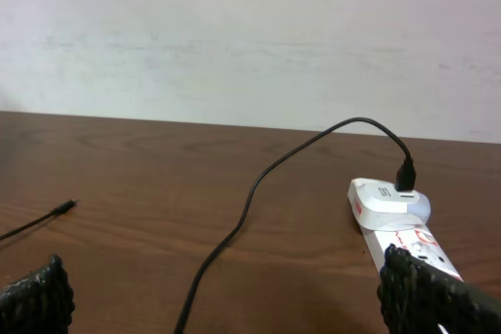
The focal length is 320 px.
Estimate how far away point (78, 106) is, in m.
0.646
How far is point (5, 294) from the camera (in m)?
0.074
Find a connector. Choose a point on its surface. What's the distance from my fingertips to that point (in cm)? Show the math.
Where the fingertips would meet: pixel (217, 289), depth ≈ 9.5 cm
Connector: pixel (406, 175), depth ≈ 31.9 cm
Forward = object depth - fingertip depth = 31.9 - 9.5 = 22.4 cm
Right of the fingertips ≈ 19.2 cm
Down from the fingertips ≈ -3.3 cm
Straight-line distance = sqrt(forward^2 + right^2 + down^2) = sqrt(22.4^2 + 19.2^2 + (-3.3)^2) = 29.7 cm
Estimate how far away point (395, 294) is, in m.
0.083
